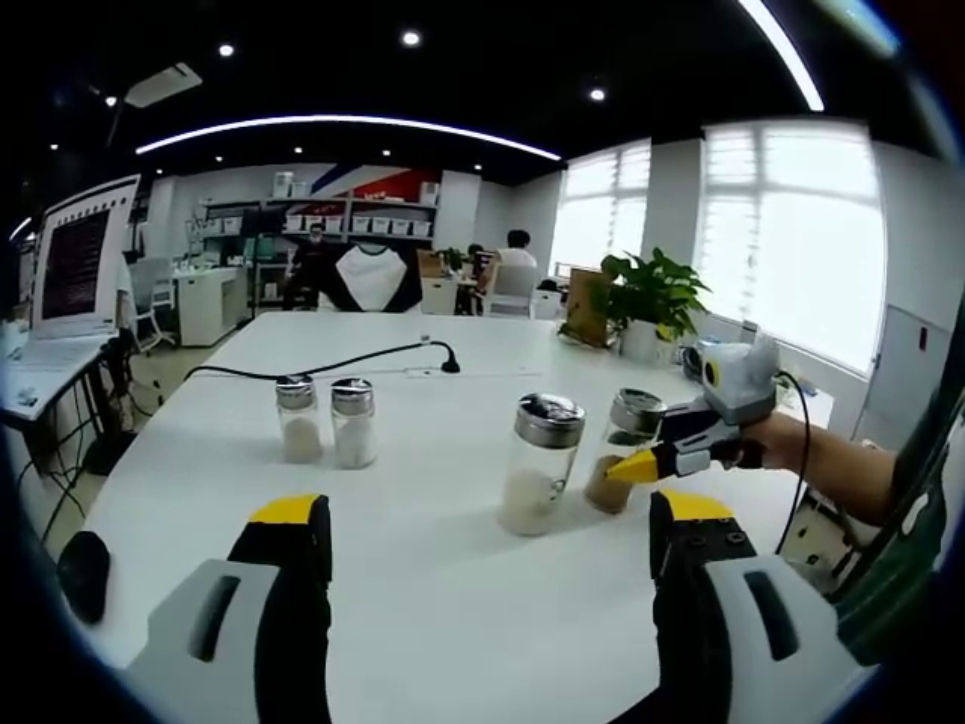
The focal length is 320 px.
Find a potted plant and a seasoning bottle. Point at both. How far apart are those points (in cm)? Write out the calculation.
Potted plant: pixel (649, 302), depth ≈ 87.1 cm
Seasoning bottle: pixel (551, 421), depth ≈ 21.6 cm
Gap across the image ≈ 48.2 cm
Depth gap = 87.1 − 21.6 = 65.5 cm
Total distance = √(gap across the image² + depth gap²) = √(48.2² + 65.5²) = 81.3 cm
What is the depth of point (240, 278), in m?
2.875
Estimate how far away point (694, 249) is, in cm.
217.1
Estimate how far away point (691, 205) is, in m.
2.123
